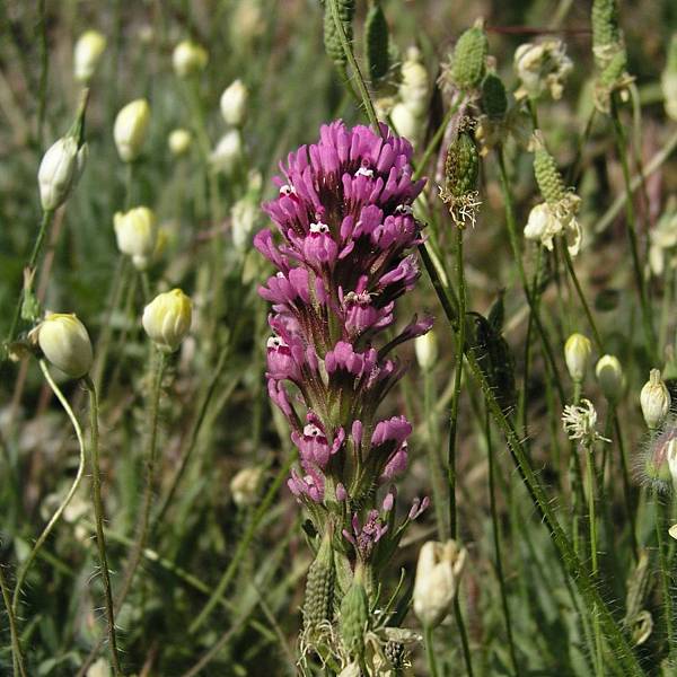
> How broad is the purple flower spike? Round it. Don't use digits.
Three centimetres.
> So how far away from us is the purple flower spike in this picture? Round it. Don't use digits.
Twenty-five centimetres.
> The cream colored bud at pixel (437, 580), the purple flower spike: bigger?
The purple flower spike.
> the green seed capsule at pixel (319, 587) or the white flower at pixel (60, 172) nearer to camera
The green seed capsule.
